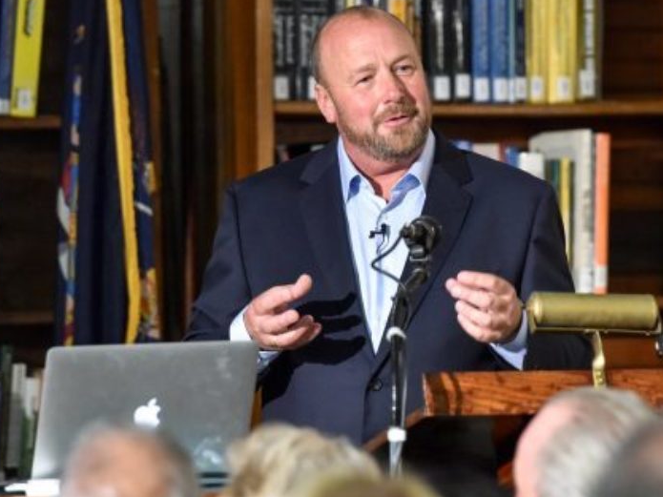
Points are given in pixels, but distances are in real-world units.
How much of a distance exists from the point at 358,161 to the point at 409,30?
195cm

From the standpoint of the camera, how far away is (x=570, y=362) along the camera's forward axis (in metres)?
7.56

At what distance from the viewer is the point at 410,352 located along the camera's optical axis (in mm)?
7545

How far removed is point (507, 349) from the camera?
7.23 metres

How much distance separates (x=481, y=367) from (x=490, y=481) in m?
3.16

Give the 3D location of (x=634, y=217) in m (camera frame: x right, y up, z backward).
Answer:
(0.75, 0.07, -10.79)

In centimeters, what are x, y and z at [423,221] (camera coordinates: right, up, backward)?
(13, 4, -631)

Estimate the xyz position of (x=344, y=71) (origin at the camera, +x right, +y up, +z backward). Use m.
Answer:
(0.02, 0.32, -7.98)

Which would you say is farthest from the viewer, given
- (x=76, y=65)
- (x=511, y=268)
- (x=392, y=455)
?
(x=76, y=65)

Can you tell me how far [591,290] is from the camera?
33.7 feet

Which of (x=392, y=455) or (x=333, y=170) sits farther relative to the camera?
(x=333, y=170)

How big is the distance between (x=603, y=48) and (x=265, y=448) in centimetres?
613

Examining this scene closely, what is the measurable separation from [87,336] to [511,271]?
1.85 metres

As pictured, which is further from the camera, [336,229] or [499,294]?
[336,229]

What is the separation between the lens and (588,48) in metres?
10.3

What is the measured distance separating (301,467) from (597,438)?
0.31 meters

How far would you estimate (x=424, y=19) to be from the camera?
10.1 metres

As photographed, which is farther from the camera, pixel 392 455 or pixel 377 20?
pixel 377 20

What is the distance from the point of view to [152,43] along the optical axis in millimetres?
9828

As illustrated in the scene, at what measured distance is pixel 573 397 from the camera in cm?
473

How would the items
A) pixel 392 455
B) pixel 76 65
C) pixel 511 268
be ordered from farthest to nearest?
pixel 76 65, pixel 511 268, pixel 392 455

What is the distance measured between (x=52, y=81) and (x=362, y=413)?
315 centimetres

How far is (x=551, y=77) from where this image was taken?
10209mm
